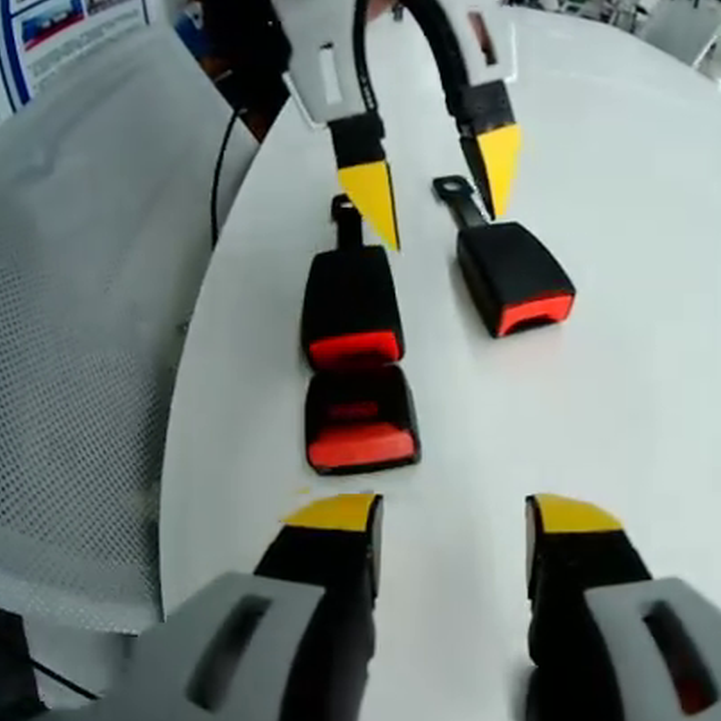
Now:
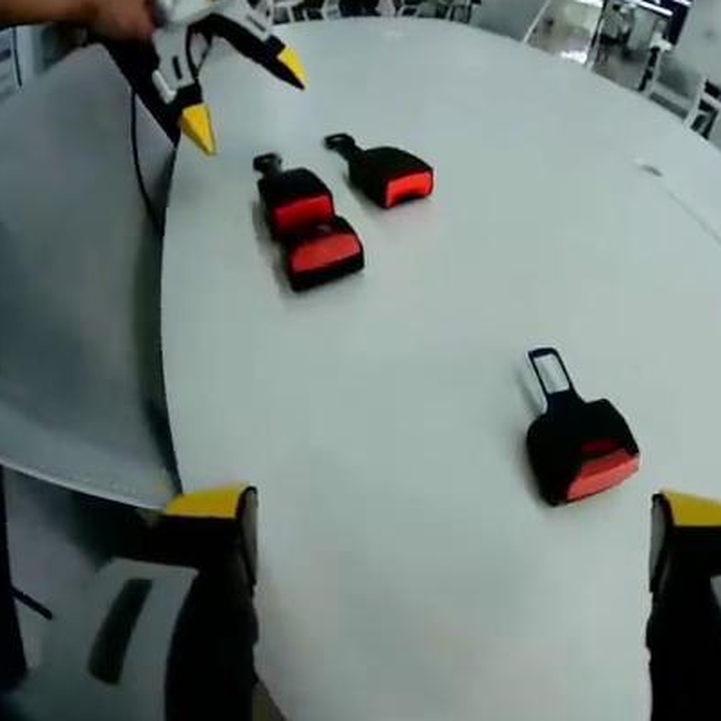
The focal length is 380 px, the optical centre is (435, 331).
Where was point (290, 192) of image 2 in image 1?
[343, 308]
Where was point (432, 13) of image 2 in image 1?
[596, 15]
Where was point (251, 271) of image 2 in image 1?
[280, 405]
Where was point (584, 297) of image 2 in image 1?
[702, 543]
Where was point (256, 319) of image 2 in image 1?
[269, 489]
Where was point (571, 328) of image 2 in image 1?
hidden
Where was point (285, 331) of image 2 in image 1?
hidden
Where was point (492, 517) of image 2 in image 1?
out of view
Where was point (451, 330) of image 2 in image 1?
[512, 584]
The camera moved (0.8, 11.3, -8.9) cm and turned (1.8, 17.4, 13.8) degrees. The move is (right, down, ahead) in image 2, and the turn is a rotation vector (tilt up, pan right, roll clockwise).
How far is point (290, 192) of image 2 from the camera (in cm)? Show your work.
Same point in image 1: (343, 308)
Lens distortion: too large to triangulate
Depth ~ 25.3 cm
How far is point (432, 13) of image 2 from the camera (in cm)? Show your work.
Same point in image 1: (596, 15)
Lens distortion: too large to triangulate
Depth ~ 382.0 cm
